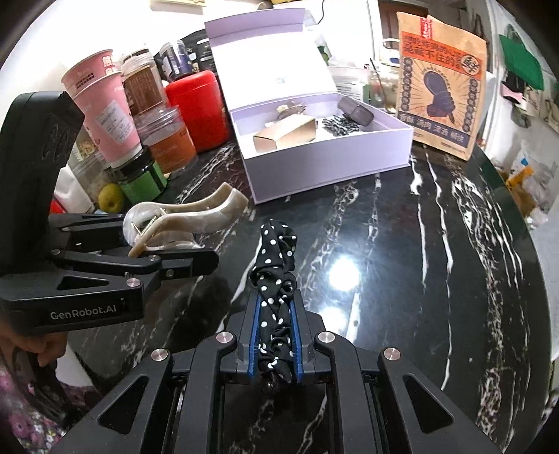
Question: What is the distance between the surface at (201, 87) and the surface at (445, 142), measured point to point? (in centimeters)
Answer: 42.5 centimetres

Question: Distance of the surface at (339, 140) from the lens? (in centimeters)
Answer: 20.7 centimetres

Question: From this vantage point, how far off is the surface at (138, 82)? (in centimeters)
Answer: 21.8 centimetres

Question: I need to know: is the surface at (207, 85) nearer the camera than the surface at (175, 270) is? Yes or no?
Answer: no

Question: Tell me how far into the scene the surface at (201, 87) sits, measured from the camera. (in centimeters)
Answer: 28.5 centimetres

